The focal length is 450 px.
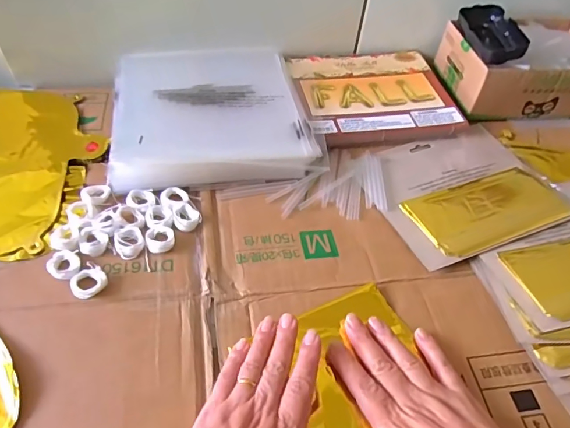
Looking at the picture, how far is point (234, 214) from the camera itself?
45.5 centimetres

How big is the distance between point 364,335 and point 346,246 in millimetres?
98

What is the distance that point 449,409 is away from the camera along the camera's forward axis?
32.4 centimetres

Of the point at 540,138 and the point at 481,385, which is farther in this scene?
the point at 540,138

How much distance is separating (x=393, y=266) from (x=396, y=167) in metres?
0.134

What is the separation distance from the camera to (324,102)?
0.555 metres

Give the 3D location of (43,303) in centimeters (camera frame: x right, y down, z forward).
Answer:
(-20.8, 7.7, 37.3)

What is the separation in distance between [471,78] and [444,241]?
241 millimetres

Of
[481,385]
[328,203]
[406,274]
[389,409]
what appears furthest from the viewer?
[328,203]

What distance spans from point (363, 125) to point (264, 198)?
0.160 metres

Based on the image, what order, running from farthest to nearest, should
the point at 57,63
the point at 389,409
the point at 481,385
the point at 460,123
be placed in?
the point at 57,63
the point at 460,123
the point at 481,385
the point at 389,409

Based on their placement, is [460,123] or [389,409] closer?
[389,409]

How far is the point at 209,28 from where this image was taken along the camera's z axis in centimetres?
74.5

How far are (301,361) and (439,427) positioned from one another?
0.336 feet

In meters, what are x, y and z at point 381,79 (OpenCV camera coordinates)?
(0.126, -0.177, 0.599)

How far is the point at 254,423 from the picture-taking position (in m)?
0.304

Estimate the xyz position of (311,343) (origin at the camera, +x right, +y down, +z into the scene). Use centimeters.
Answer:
(2.0, 10.0, 34.8)

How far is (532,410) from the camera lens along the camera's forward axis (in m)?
0.356

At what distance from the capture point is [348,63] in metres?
0.625

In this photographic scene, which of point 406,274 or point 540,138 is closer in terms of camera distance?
point 406,274

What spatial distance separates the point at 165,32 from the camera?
0.723 metres

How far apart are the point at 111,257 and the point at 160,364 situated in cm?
11.7

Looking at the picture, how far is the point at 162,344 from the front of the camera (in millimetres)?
360
